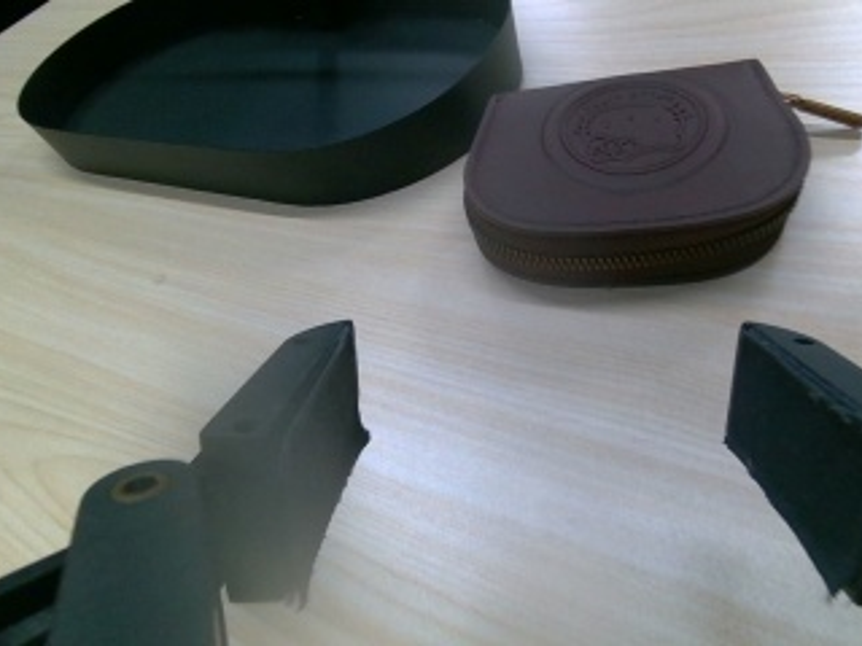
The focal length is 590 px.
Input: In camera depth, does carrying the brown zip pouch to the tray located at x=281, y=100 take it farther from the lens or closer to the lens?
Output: farther
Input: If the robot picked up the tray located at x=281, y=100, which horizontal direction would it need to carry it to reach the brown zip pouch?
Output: right
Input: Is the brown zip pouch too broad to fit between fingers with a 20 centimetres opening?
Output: no
